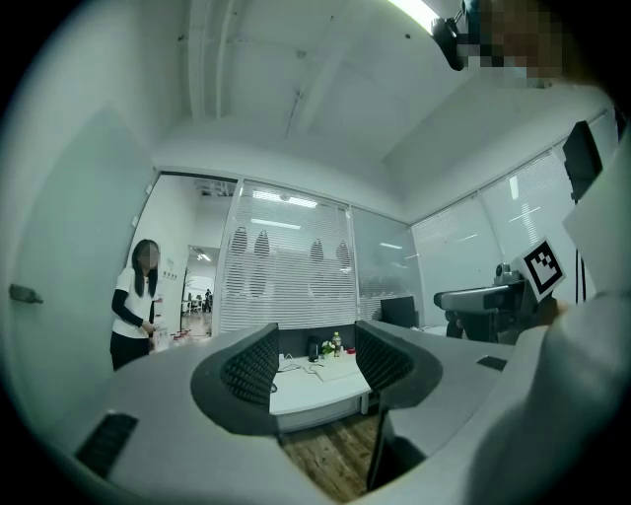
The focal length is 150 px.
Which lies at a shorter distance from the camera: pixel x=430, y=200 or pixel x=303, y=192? pixel x=303, y=192
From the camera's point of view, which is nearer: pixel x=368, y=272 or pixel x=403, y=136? pixel x=368, y=272
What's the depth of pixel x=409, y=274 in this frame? 1.88 meters
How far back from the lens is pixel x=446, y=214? 1.65 meters
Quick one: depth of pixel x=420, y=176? 1.98 meters
